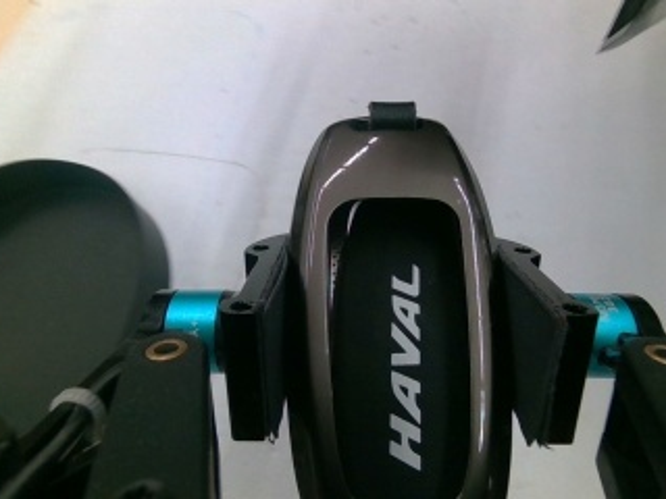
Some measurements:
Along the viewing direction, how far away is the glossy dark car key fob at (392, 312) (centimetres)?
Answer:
About 7.9 centimetres.
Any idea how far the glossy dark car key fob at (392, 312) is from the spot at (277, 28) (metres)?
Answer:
roughly 0.304 metres
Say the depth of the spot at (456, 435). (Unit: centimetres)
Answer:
Its depth is about 7.2 centimetres.
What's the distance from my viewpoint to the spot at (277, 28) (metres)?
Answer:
It's 0.325 metres away.
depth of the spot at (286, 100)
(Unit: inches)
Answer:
Maybe 11.7 inches.
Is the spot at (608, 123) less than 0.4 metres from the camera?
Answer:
yep
